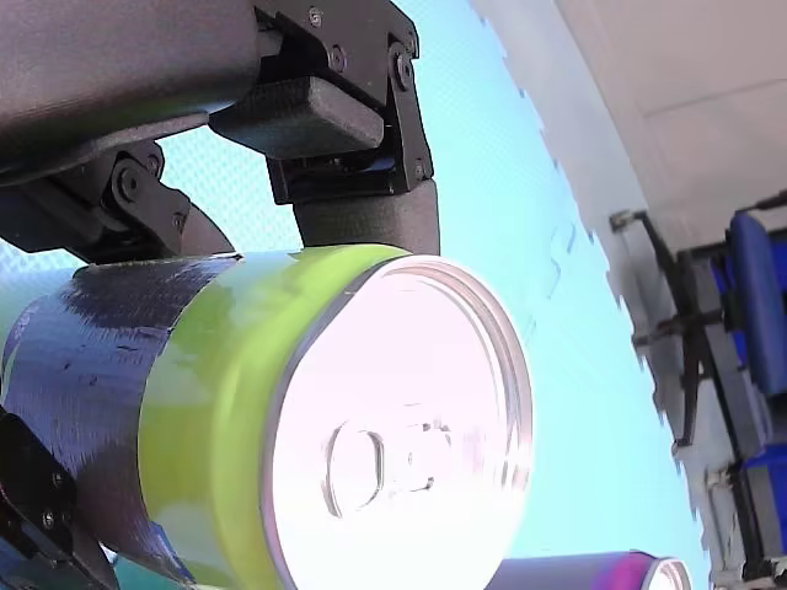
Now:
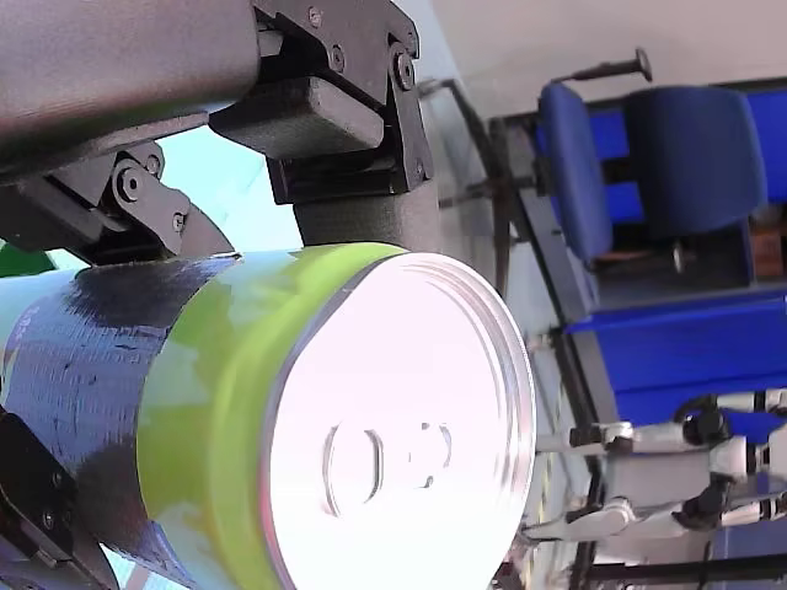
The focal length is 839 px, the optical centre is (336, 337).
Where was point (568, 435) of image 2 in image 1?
[741, 570]
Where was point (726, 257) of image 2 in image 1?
out of view
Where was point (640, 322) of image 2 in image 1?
out of view
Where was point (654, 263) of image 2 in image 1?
out of view
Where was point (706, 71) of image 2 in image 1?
out of view
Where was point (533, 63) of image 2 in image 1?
[717, 192]
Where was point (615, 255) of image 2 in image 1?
out of view
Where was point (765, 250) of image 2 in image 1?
out of view
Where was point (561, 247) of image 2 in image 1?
[743, 383]
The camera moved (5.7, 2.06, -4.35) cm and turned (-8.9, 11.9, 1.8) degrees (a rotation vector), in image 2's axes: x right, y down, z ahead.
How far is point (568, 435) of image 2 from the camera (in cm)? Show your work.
In image 1: (741, 570)
Lens distortion: too large to triangulate
Depth ≈ 231.4 cm
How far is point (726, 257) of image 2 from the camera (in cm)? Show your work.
In image 1: out of view, so can't triangulate
Depth ≈ 265.2 cm
